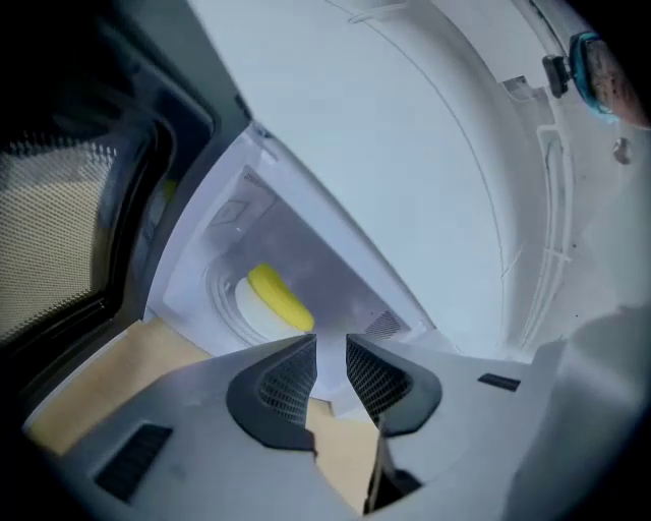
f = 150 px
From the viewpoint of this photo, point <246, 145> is 8.6cm away.
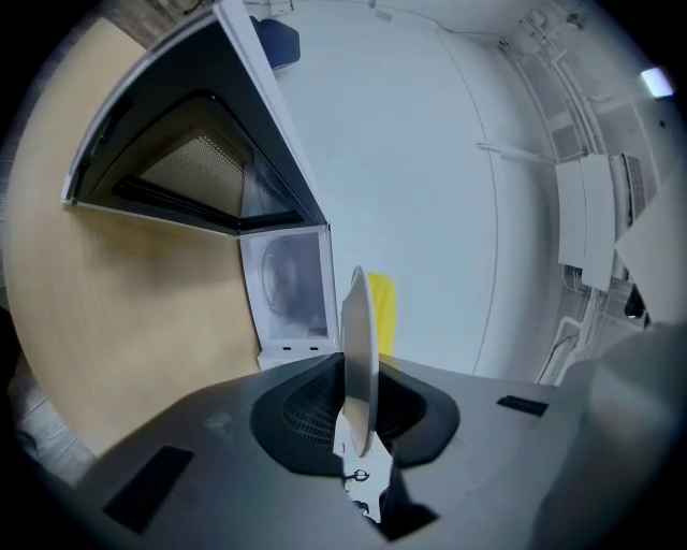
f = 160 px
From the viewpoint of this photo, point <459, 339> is 103.1cm away.
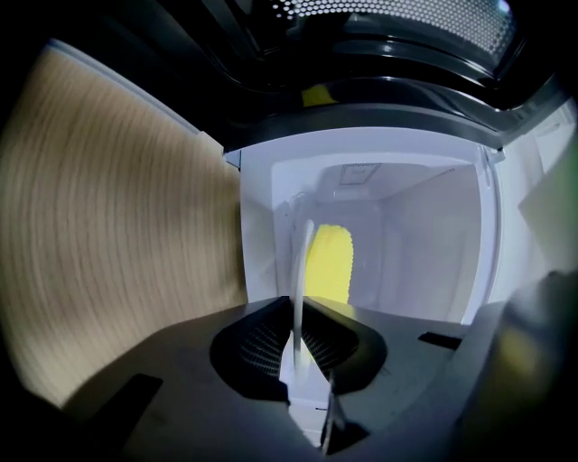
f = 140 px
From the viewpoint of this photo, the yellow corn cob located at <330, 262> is 13.1cm away.
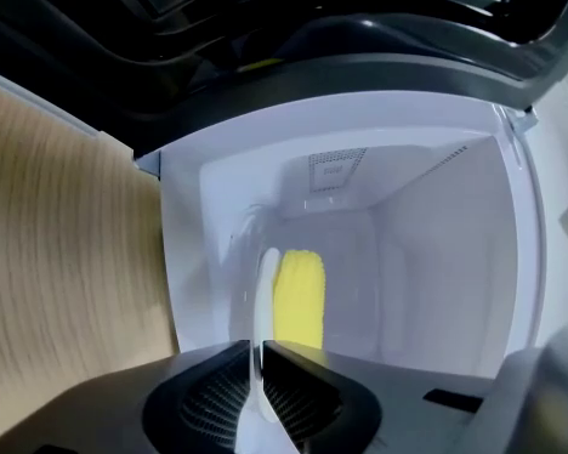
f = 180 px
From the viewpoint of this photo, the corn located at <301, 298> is 13.3cm away.
